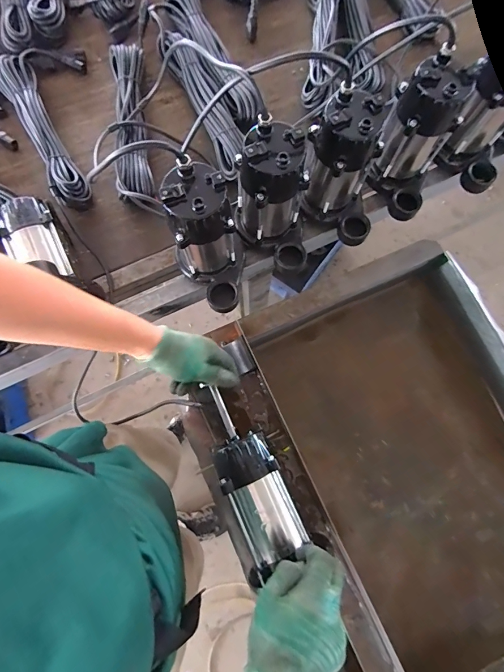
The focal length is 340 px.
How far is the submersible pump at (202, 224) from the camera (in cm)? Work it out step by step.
Opposite edges: (183, 155), (227, 313)
Real size ~ 25.4 cm
Size in the image = sqrt((227 - 183)**2 + (313 - 155)**2) = 164 px
Distance = focal length * real size / size in the image = 340 * 25.4 / 164 = 52.7 cm
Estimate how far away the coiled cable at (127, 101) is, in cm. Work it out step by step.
Opposite edges: (121, 44), (141, 208)
Real size ~ 31.7 cm
Size in the image = sqrt((141 - 121)**2 + (208 - 44)**2) = 165 px
Distance = focal length * real size / size in the image = 340 * 31.7 / 165 = 65.3 cm
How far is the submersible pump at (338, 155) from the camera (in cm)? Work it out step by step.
Opposite edges: (361, 90), (342, 243)
Real size ~ 25.5 cm
Size in the image = sqrt((361 - 342)**2 + (243 - 90)**2) = 154 px
Distance = focal length * real size / size in the image = 340 * 25.5 / 154 = 56.3 cm
